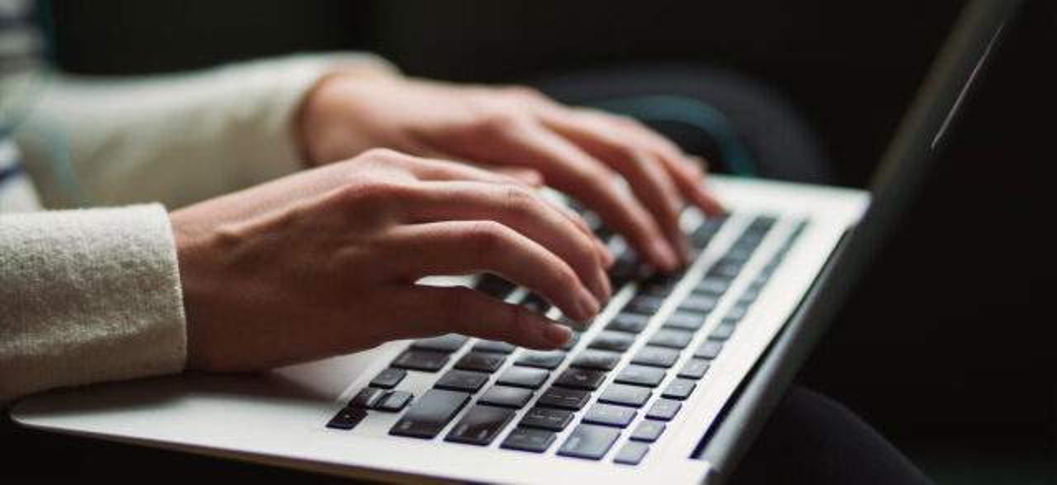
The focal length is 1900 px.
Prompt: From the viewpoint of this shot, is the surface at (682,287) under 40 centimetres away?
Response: No

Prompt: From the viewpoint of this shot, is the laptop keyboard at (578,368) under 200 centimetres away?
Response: Yes

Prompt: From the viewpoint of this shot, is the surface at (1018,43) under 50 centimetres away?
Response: No

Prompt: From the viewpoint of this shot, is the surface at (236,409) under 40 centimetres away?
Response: No

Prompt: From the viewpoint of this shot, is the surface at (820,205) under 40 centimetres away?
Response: No

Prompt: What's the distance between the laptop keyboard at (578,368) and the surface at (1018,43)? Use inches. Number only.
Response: 8.8

